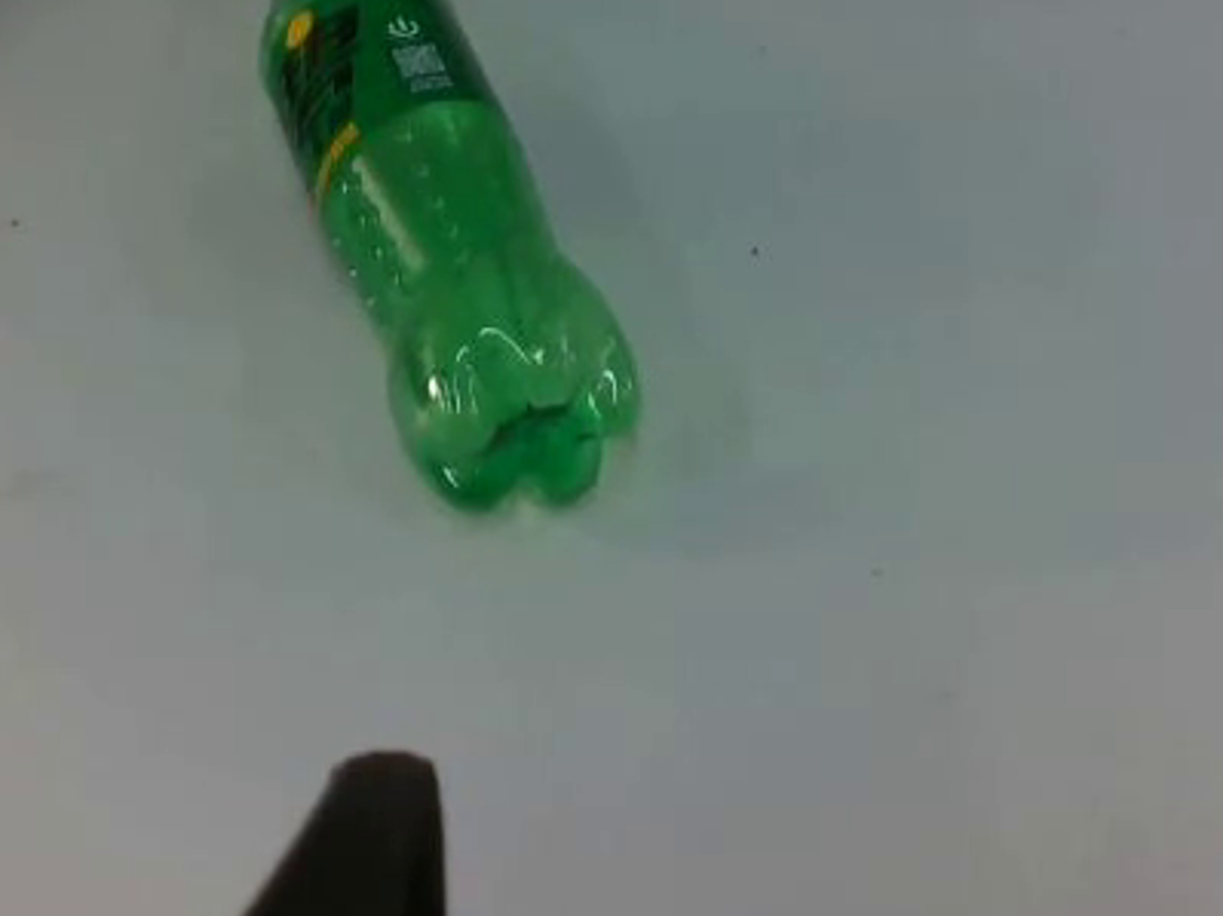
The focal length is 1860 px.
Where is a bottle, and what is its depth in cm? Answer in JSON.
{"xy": [510, 353], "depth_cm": 44.9}
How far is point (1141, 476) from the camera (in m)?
0.467
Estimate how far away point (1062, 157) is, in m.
0.541
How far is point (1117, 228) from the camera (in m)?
0.522
